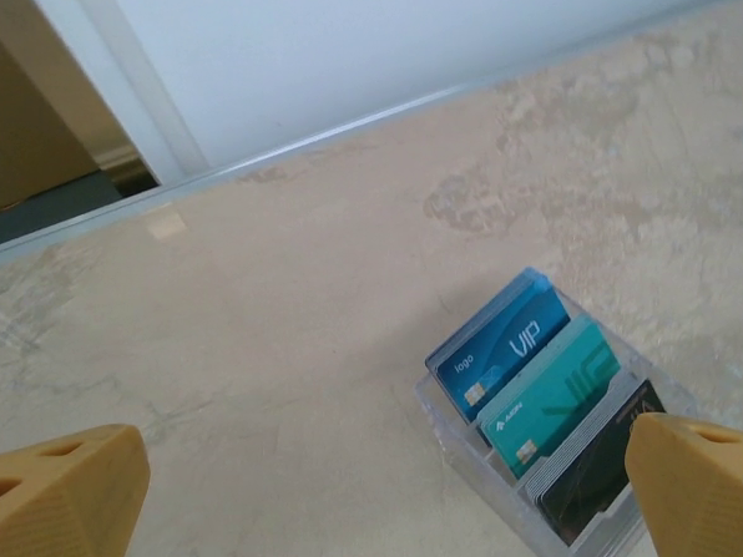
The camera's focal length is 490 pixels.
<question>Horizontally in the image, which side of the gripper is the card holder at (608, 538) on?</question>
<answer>right</answer>
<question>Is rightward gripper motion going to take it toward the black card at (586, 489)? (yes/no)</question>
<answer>Yes.</answer>
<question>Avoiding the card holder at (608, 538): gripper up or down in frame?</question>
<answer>up</answer>
